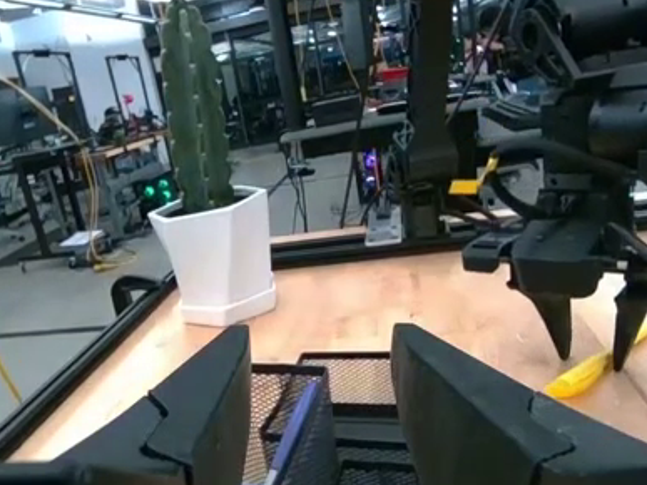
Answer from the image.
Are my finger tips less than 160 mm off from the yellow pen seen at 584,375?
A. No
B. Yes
A.
